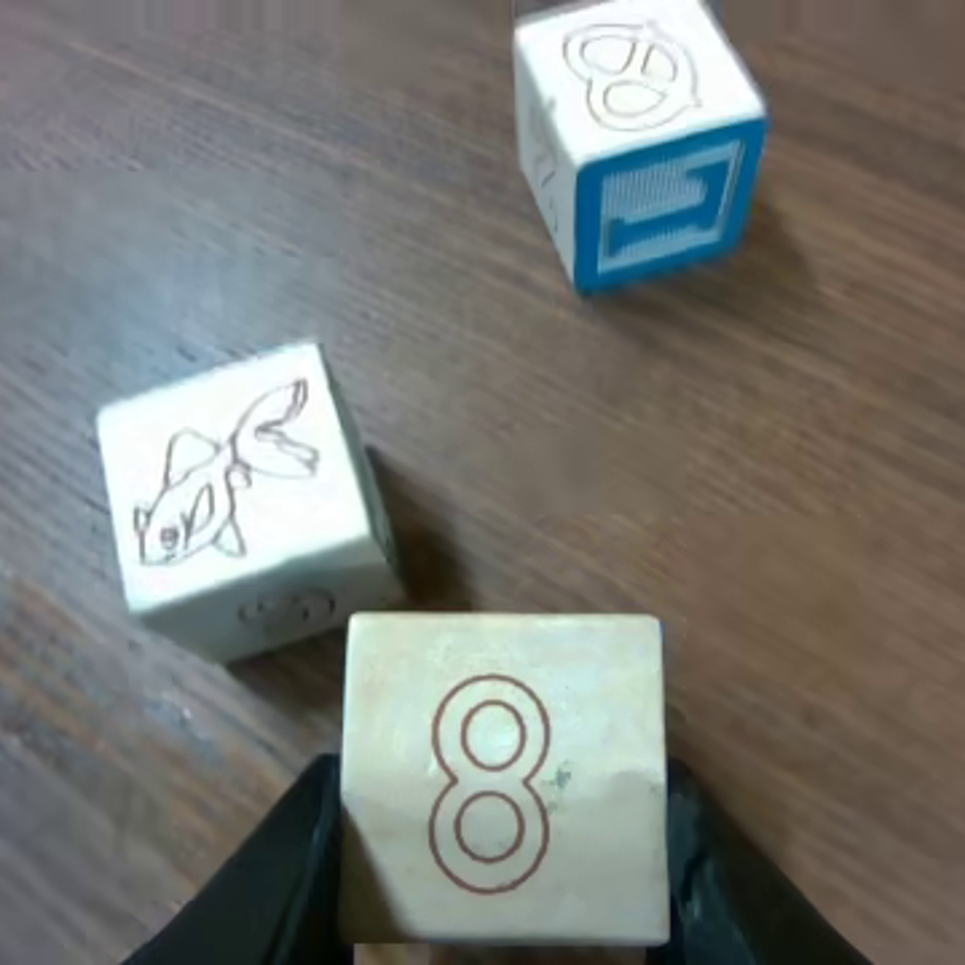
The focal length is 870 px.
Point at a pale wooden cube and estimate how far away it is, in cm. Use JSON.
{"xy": [507, 781], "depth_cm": 8.0}
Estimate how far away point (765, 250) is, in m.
0.151
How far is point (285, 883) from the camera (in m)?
0.066
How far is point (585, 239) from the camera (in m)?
0.136
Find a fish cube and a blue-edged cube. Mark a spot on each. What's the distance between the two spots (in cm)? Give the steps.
Fish cube: at (242, 497), depth ≈ 10.6 cm
Blue-edged cube: at (641, 140), depth ≈ 12.2 cm
Difference across the image ≈ 7.1 cm
Depth difference = 12.2 - 10.6 = 1.6 cm
Straight-line distance = √(difference across the image² + depth difference²) = √(7.1² + 1.6²) = 7.3 cm
